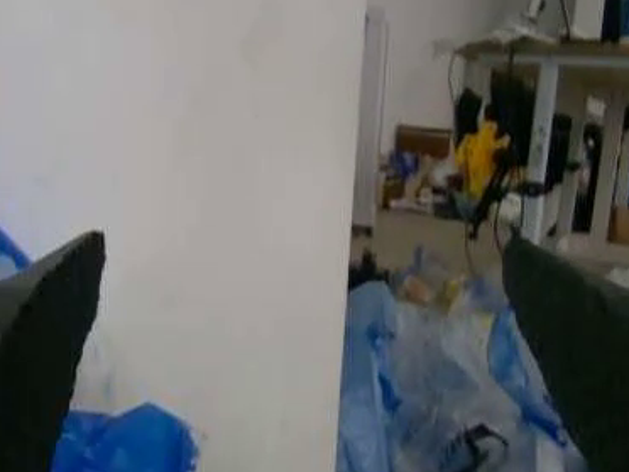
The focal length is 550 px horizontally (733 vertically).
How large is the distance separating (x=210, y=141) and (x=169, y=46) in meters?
0.07

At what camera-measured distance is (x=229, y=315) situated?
45.7 cm

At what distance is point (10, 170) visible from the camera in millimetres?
281

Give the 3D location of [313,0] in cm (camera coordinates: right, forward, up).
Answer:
(-0.2, 51.2, 16.2)

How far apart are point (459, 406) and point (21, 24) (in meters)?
0.76

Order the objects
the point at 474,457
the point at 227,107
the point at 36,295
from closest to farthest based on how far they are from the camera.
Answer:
the point at 36,295 < the point at 227,107 < the point at 474,457

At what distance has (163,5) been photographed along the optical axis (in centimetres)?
36.0

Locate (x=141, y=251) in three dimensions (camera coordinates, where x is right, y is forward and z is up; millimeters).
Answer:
(-120, 366, -8)

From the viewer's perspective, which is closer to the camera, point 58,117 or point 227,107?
point 58,117

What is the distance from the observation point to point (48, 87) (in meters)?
0.29

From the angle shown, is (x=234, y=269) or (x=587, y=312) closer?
(x=587, y=312)

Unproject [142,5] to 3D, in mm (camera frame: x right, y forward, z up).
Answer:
(-111, 345, 111)

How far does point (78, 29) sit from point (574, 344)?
0.957 ft

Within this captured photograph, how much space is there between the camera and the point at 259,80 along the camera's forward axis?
45.7 cm

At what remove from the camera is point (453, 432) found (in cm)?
86.7

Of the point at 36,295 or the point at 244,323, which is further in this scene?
the point at 244,323

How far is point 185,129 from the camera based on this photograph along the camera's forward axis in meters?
0.39

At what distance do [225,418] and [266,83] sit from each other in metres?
0.22

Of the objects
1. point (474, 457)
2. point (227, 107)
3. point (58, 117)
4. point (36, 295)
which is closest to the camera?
point (36, 295)

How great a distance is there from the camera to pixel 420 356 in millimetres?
998

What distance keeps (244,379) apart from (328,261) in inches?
6.03

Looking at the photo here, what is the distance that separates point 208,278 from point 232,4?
160 millimetres

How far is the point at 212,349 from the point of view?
442mm
